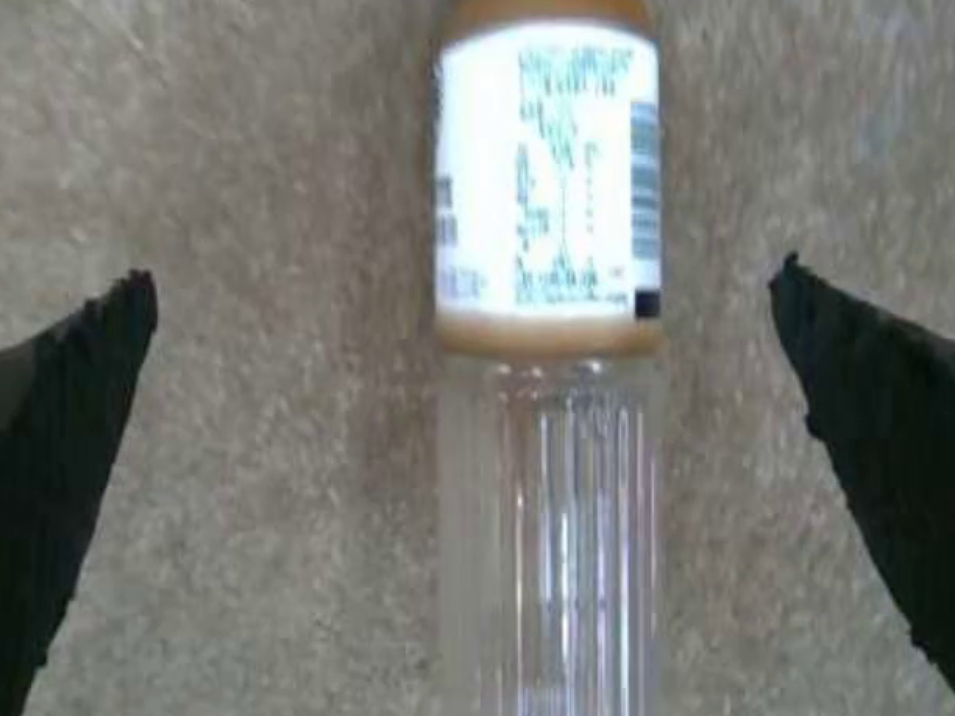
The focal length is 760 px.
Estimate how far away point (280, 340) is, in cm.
21.7
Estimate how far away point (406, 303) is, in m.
0.222
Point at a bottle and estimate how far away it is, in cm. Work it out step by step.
Pixel: (548, 72)
Edges: (436, 291), (659, 291)
Size in pixels = 659 - 436 = 223 px
True size ≈ 5.3 cm
Distance from the camera = focal length * true size / size in pixels = 760 * 5.3 / 223 = 18.1 cm
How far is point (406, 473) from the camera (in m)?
0.224
